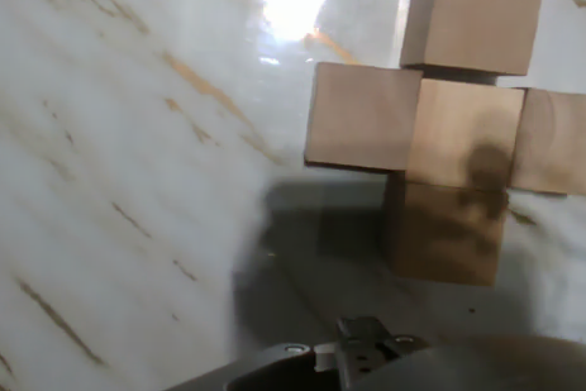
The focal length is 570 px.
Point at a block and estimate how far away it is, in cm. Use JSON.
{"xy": [572, 123], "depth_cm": 32.7}
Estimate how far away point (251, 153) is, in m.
0.397
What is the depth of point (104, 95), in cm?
39.3
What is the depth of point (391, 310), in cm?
41.6
